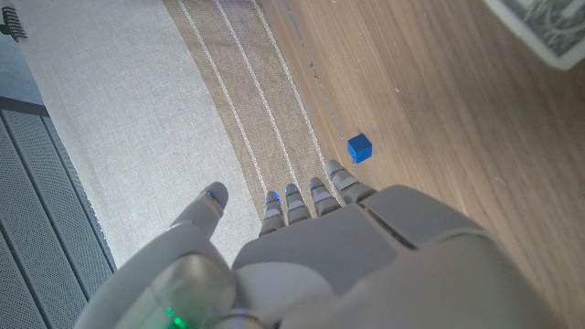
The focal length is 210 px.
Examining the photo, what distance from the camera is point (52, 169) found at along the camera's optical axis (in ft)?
4.258

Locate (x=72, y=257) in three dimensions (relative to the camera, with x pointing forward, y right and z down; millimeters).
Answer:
(1245, -1309, 492)

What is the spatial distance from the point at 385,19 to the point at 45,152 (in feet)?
6.467

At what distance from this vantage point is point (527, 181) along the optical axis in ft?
0.363

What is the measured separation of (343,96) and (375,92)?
3.82 inches

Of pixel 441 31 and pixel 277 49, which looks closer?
pixel 441 31

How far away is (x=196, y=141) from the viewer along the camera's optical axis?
69.6cm

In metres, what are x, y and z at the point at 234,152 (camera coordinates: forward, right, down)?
(0.690, -0.180, -0.053)

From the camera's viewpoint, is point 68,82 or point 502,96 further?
point 68,82

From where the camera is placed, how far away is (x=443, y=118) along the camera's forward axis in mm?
148

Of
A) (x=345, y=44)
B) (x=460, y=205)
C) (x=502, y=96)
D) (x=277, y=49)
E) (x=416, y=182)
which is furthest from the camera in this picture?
(x=277, y=49)

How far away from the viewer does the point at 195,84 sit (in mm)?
692

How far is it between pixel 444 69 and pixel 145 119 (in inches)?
32.57

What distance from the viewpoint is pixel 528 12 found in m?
0.081

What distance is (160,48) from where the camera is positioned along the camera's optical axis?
0.696 m

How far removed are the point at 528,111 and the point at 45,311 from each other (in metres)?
1.832

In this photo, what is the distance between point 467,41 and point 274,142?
1.928 ft

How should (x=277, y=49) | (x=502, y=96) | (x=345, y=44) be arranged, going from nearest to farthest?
1. (x=502, y=96)
2. (x=345, y=44)
3. (x=277, y=49)

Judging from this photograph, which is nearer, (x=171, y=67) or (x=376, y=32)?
(x=376, y=32)

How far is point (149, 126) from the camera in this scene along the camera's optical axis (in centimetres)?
70.3

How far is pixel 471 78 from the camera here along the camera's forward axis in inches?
4.61

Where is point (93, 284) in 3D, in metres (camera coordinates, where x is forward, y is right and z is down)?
(1.256, -1.192, 0.651)

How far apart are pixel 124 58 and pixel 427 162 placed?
928mm
